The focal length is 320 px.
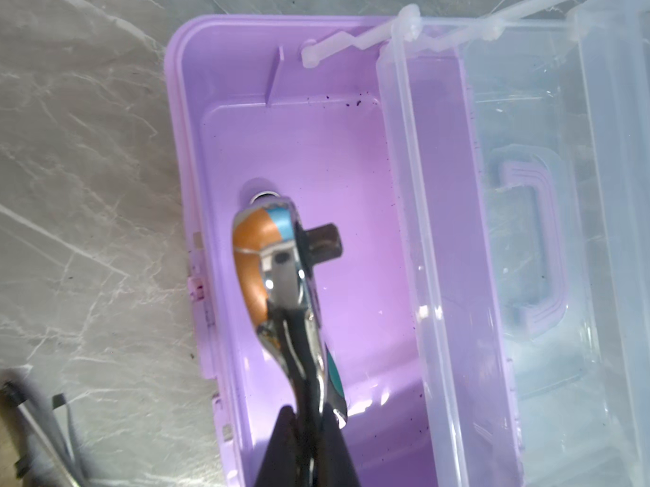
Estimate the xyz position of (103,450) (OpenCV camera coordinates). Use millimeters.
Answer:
(-134, 117, 184)

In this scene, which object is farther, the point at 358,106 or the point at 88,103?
the point at 358,106

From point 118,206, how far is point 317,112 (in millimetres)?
144

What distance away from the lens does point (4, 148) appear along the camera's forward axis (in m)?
0.173

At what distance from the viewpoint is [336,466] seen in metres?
0.070

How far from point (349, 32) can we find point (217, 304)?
140 mm

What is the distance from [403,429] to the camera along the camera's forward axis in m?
0.241

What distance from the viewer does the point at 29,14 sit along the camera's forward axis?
17.8 cm

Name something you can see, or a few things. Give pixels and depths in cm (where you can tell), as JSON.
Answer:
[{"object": "open case", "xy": [290, 153], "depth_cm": 22.0}, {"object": "wrench", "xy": [266, 257]}]

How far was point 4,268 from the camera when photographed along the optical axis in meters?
0.172

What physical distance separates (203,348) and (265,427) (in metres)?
0.106

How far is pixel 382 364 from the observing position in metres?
0.237

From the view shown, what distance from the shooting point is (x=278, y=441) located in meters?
0.077

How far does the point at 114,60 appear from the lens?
19.2cm

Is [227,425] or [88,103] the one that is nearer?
[227,425]

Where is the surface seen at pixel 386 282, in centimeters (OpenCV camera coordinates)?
(4.5, 2.7, 23.9)

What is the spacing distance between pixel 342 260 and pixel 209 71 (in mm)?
138

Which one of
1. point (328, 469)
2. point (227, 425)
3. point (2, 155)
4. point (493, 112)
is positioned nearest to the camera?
point (328, 469)
